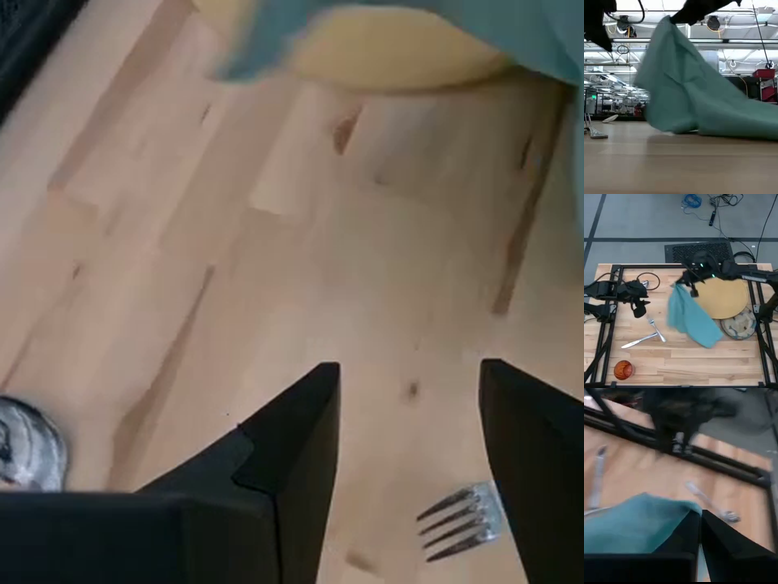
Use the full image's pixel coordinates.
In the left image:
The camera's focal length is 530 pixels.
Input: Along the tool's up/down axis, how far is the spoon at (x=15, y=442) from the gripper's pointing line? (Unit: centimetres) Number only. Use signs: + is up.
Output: -10.9
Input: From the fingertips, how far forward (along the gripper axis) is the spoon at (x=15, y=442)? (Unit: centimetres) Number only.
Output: 13.4
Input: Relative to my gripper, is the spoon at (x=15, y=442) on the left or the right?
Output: left
